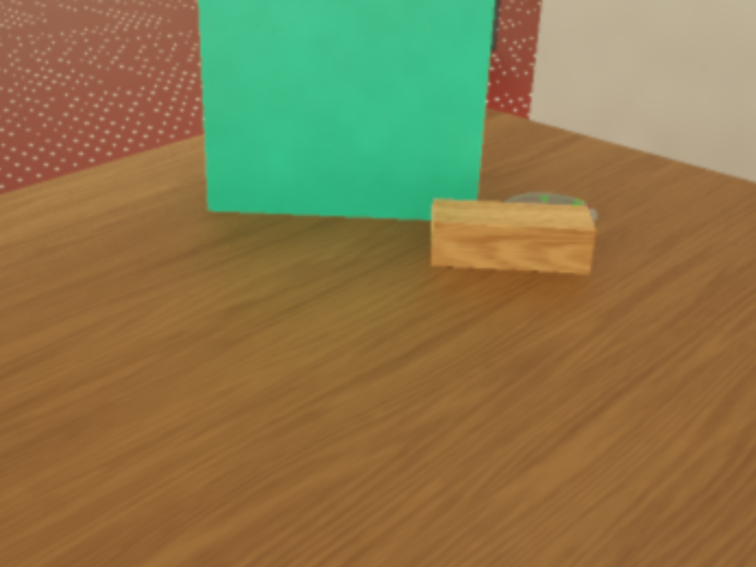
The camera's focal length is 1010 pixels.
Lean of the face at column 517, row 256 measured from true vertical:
0 degrees
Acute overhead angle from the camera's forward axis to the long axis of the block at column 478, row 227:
89 degrees
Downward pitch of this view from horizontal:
28 degrees
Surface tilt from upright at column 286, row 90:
0 degrees
